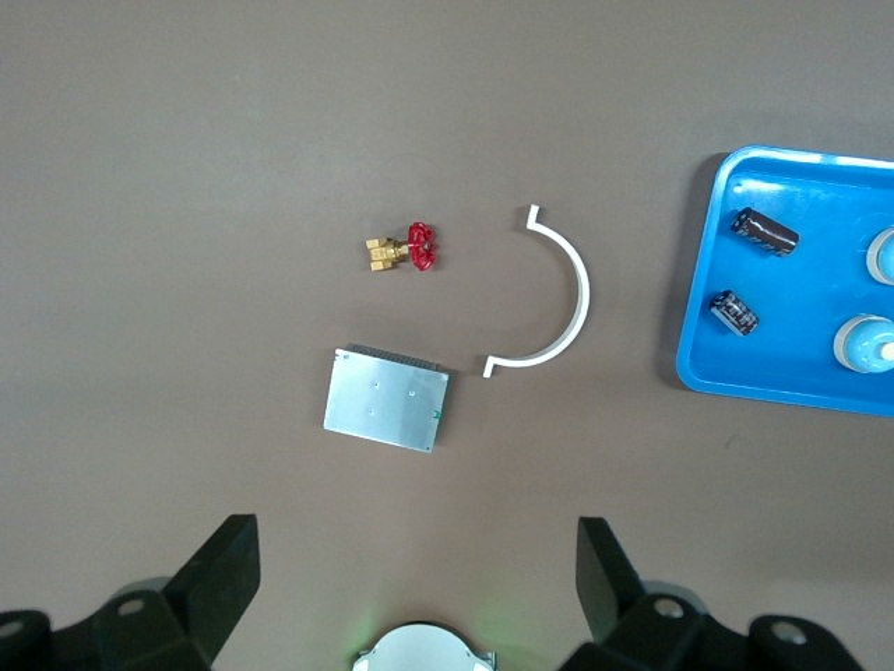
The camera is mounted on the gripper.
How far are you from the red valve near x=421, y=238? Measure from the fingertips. approx 44.5 centimeters
